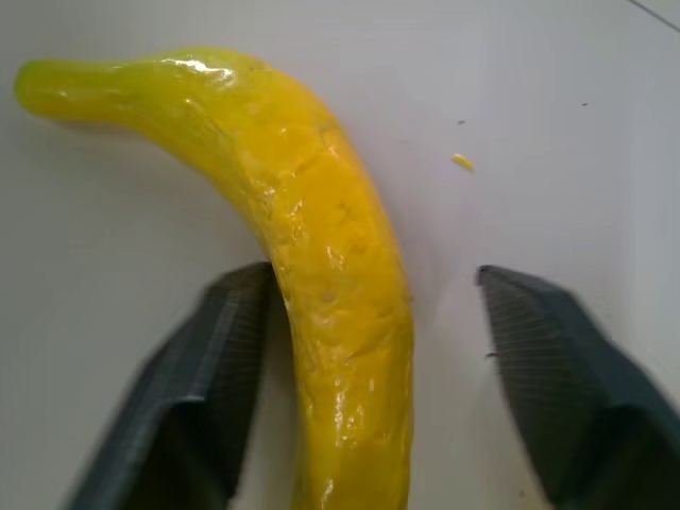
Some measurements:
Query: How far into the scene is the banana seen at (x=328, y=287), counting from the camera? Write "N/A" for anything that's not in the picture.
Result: 73 mm
